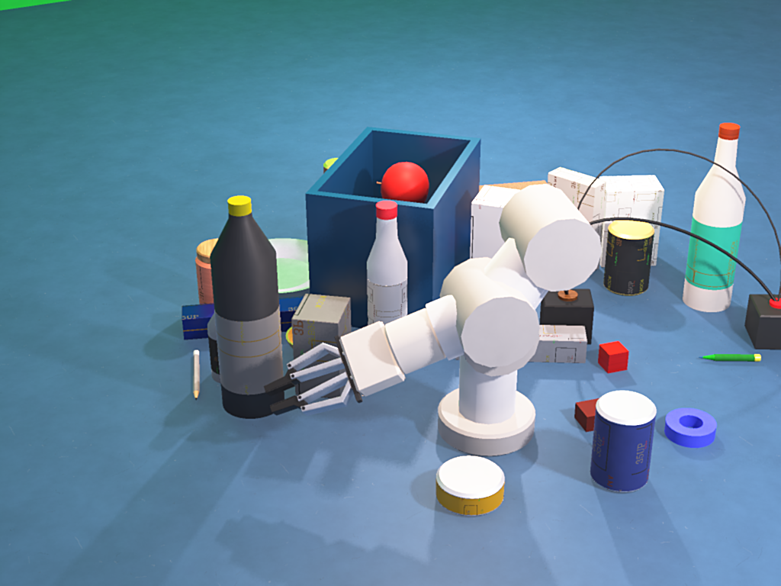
| Euclidean the pen at pixel (734, 357)–the bottle at pixel (246, 313) | 73 cm |
| the bottle at pixel (246, 313) range from camera | 158 cm |
| distance from the point at (435, 233) to the can at pixel (470, 486) | 45 cm |
| how much farther the pen at pixel (734, 357) is than the point at (365, 341) | 26 cm |
| the point at (672, 538) camera range | 143 cm |
| the can at pixel (470, 486) compared to the point at (616, 49), nearer | The can at pixel (470, 486) |
| the point at (435, 233) vs the point at (273, 569) nearer | The point at (273, 569) |
